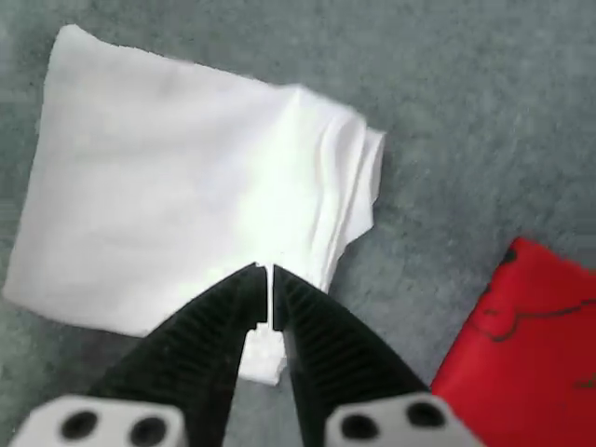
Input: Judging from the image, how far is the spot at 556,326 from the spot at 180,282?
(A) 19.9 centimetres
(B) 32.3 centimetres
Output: A
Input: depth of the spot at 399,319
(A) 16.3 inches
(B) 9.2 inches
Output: B
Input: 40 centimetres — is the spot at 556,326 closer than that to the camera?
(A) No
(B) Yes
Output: B
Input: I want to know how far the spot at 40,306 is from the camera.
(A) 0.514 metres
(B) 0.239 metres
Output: B
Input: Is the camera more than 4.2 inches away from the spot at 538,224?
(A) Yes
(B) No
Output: A
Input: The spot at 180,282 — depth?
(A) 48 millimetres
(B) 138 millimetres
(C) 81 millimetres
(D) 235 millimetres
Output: D
